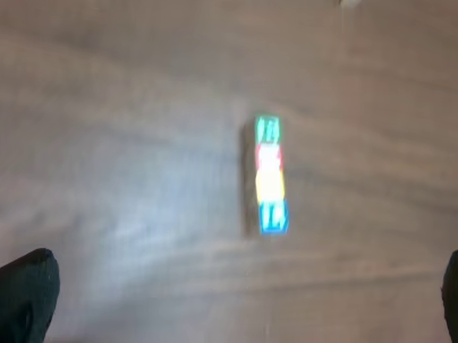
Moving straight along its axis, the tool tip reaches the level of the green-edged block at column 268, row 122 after 302 millimeters.
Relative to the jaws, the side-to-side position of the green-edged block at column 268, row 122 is 24 millimeters to the right.
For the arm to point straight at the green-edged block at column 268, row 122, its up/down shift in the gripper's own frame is 89 millimeters down.
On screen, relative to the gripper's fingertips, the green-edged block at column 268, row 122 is higher.
